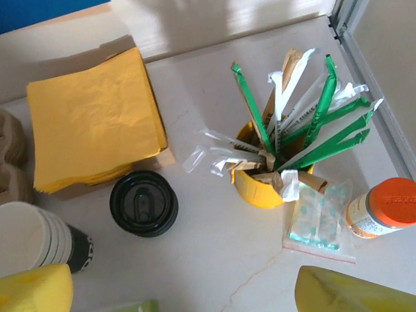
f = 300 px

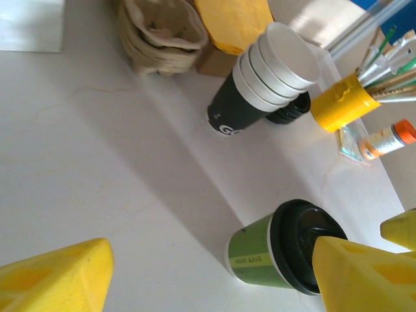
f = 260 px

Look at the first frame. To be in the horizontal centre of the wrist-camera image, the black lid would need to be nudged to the right.
